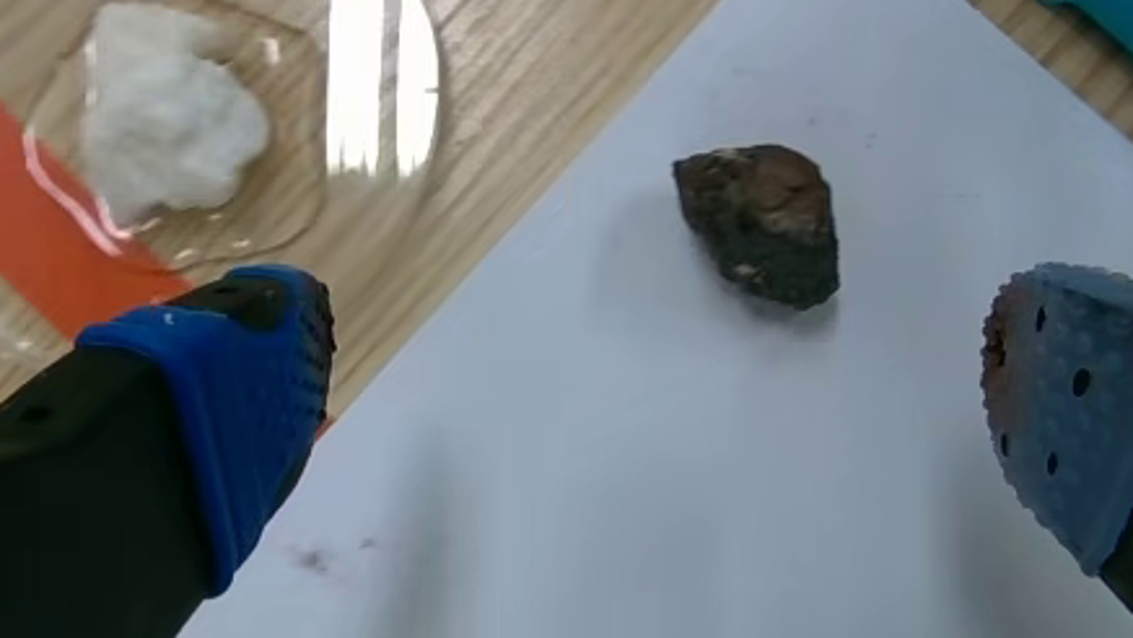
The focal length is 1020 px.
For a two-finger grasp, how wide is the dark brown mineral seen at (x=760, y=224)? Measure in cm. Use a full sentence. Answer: From the image, the width of the dark brown mineral seen at (x=760, y=224) is estimated at 2.0cm.
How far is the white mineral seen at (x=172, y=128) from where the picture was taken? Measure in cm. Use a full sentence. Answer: The estimated depth of the white mineral seen at (x=172, y=128) from the camera is 14.9cm.
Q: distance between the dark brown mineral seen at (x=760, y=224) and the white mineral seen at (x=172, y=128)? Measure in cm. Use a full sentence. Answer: The estimated distance from the white mineral seen at (x=172, y=128) to the dark brown mineral seen at (x=760, y=224) is 8.6cm.
